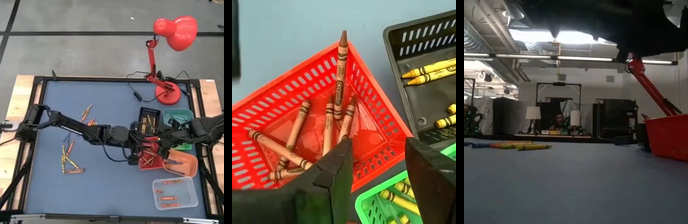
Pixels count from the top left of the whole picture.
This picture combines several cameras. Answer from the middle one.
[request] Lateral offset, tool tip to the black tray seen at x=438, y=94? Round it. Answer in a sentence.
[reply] The lateral shift required before the jaws line up with the black tray seen at x=438, y=94 is 0.07 metres to the right.
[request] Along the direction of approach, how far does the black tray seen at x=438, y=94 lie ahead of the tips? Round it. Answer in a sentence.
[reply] The forward offset of the black tray seen at x=438, y=94 from the gripper's fingertips along the gripper's pointing direction is 0.12 metres.
